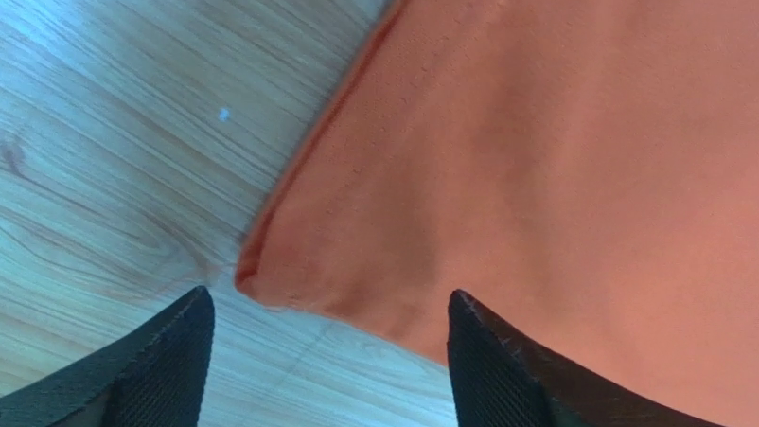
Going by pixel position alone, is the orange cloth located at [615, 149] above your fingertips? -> Yes
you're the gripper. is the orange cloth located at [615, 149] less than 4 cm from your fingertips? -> No
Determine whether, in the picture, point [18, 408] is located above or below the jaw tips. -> Below
